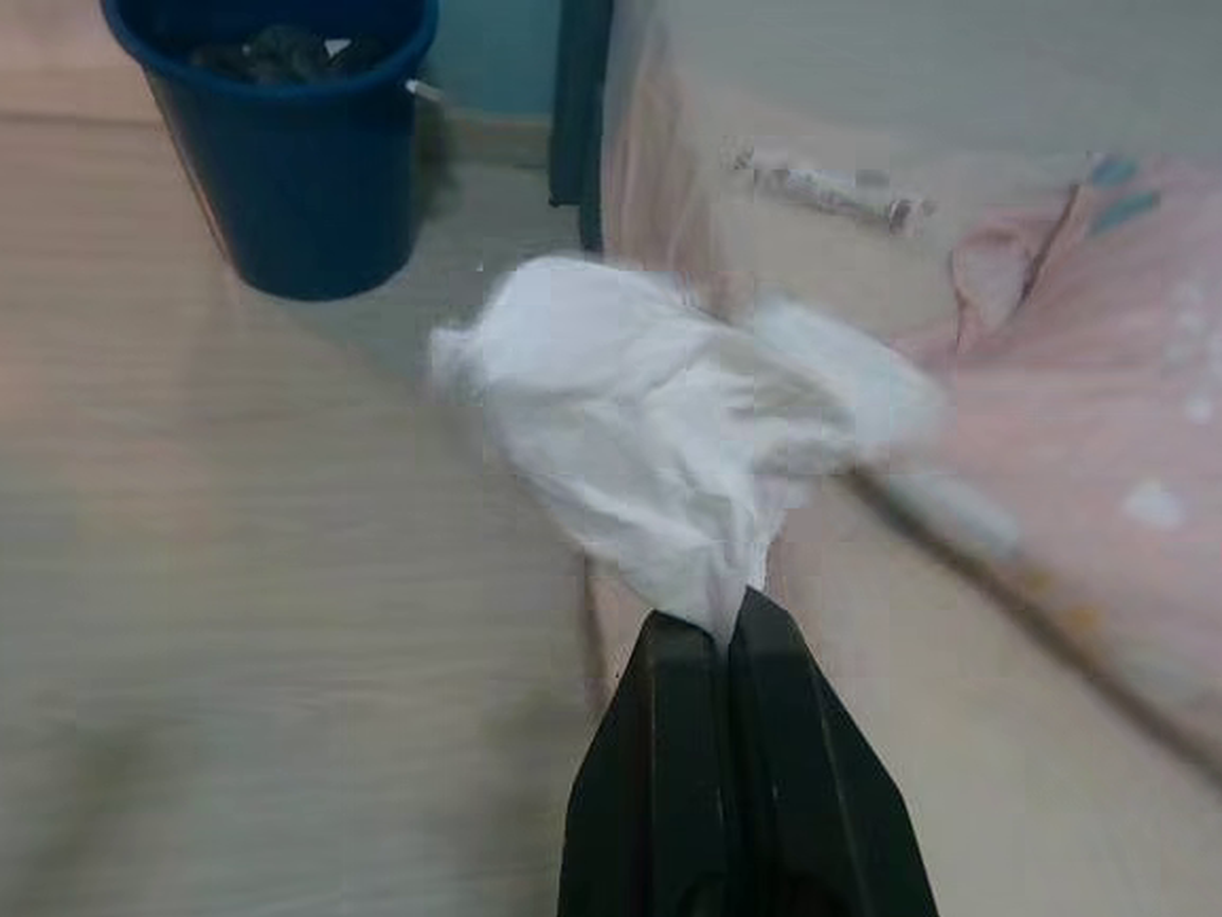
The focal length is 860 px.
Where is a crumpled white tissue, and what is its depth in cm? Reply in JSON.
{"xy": [670, 435], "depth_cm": 9.9}
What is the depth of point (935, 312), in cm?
47.0
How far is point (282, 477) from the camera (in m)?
0.82
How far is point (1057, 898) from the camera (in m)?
0.32
